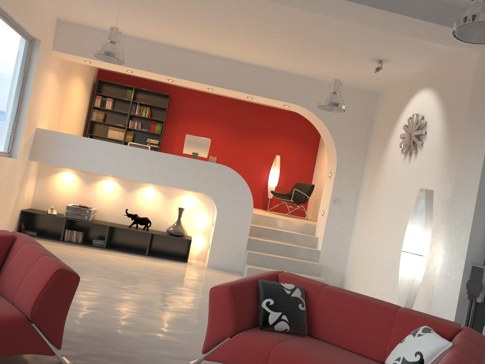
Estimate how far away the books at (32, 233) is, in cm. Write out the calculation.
Endpoints: (25, 232), (38, 233)
True size ≈ 23.0 cm
Apparent size = sqrt((38 - 25)^2 + (233 - 232)^2) = 13 px
Focal length ≈ 420 px
Distance from the camera = focal length * true size / apparent size = 420 * 23.0 / 13 = 743.1 cm
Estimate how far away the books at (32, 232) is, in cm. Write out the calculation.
Endpoints: (25, 231), (38, 233)
True size ≈ 22.7 cm
Apparent size = sqrt((38 - 25)^2 + (233 - 231)^2) = 13 px
Distance from the camera = focal length * true size / apparent size = 420 * 22.7 / 13 = 733.4 cm
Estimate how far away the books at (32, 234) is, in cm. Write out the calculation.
Endpoints: (24, 233), (38, 234)
True size ≈ 22.1 cm
Apparent size = sqrt((38 - 24)^2 + (234 - 233)^2) = 14 px
Distance from the camera = focal length * true size / apparent size = 420 * 22.1 / 14 = 663.0 cm
